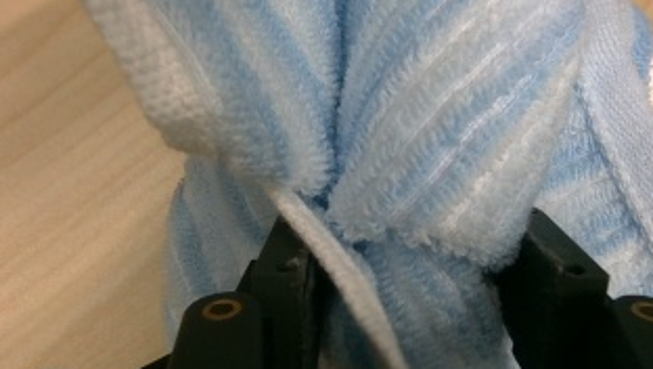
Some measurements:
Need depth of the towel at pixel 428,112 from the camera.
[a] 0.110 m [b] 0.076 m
b
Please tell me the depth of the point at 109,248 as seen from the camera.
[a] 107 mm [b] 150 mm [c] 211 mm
b
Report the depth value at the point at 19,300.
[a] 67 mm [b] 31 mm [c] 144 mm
c
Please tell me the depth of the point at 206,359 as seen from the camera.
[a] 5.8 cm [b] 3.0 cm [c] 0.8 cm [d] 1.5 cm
a
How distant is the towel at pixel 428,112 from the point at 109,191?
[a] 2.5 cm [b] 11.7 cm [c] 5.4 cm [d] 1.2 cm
b
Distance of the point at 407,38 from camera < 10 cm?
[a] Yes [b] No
a
